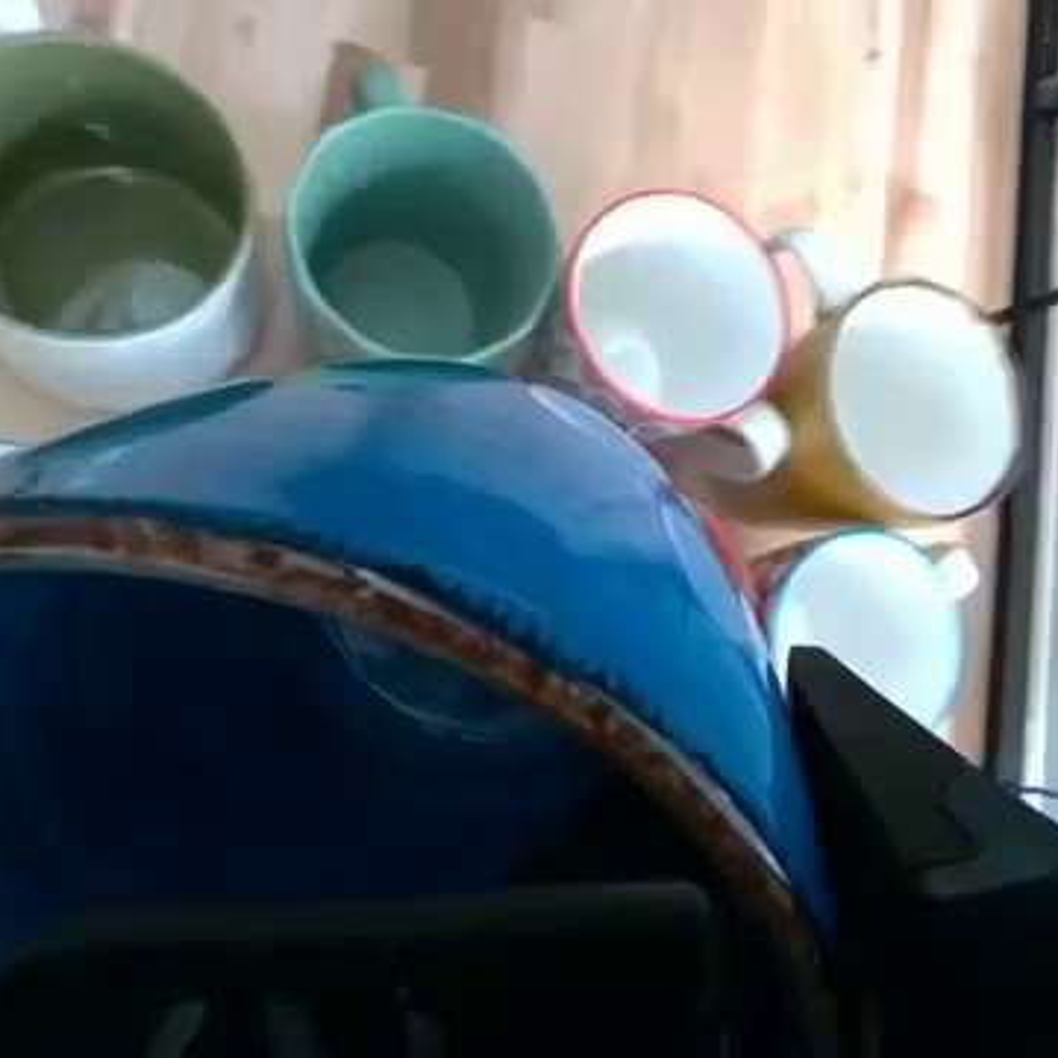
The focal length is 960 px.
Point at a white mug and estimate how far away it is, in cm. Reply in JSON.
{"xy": [862, 592], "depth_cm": 35.4}
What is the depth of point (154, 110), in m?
0.309
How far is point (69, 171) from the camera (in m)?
0.337
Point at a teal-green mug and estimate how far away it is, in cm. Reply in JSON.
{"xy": [418, 216], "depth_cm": 35.2}
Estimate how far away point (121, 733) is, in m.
0.128
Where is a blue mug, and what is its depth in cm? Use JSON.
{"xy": [248, 656], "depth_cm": 14.1}
